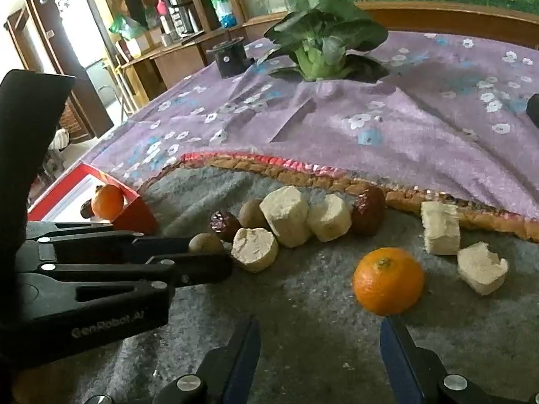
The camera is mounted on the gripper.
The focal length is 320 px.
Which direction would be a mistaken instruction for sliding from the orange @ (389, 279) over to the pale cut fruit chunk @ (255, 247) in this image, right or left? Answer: right
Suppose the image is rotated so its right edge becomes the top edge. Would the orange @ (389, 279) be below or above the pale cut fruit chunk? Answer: above
